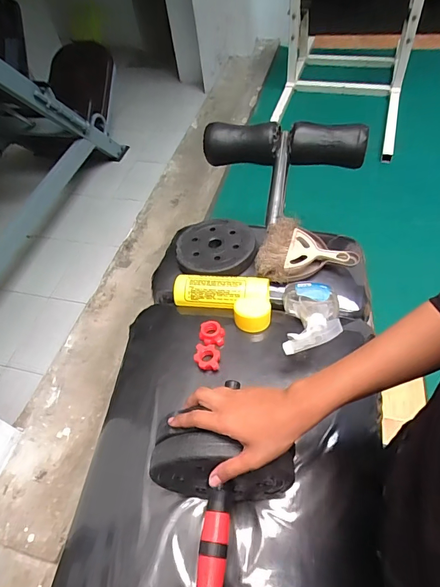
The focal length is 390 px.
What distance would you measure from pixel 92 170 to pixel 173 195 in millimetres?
791

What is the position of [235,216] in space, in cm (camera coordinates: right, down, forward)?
(7.0, -33.7, 171.6)

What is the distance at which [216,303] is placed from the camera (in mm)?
734

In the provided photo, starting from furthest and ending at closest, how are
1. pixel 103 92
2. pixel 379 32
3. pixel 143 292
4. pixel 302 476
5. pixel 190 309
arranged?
1. pixel 103 92
2. pixel 379 32
3. pixel 143 292
4. pixel 190 309
5. pixel 302 476

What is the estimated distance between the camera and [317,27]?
6.885 ft

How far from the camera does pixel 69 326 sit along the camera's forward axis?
6.252ft

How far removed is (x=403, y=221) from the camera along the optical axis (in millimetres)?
1695

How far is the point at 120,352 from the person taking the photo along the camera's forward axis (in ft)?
4.492

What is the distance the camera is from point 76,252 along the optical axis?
79.60 inches

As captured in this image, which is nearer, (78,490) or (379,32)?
(78,490)

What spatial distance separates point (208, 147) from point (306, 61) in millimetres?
1690

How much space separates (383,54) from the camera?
2.120 m

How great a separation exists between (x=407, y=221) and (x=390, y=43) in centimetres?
108.2

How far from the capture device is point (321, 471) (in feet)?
1.761

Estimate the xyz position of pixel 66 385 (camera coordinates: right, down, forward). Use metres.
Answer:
(-0.516, 0.307, 1.305)

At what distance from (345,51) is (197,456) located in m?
2.512

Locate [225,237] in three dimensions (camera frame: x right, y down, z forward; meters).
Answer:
(0.012, -0.119, 0.831)

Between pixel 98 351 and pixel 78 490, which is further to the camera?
pixel 98 351

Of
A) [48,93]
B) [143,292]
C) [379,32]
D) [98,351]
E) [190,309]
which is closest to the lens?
[190,309]

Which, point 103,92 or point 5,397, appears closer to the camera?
point 5,397

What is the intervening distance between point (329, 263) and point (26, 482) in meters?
1.053

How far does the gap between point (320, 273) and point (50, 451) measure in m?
0.979

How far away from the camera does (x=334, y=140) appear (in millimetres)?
1105
